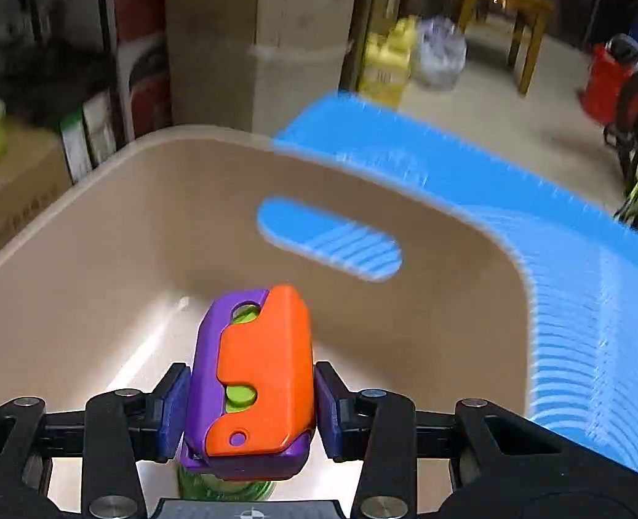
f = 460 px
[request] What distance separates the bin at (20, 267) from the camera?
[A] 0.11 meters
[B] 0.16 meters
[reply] [B] 0.16 meters
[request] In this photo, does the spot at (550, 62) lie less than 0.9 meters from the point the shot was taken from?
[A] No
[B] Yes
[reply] [A] No
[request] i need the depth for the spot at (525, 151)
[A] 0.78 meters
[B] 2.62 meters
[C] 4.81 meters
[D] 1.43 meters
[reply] [D] 1.43 meters
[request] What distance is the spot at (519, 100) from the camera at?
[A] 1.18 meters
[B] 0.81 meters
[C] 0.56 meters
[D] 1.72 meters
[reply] [D] 1.72 meters
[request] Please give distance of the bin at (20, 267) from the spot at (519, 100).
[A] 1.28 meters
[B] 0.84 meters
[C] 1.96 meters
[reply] [C] 1.96 meters
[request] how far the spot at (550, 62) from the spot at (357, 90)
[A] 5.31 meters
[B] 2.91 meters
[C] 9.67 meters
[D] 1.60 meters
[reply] [D] 1.60 meters
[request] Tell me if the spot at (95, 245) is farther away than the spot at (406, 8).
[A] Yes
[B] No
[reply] [B] No
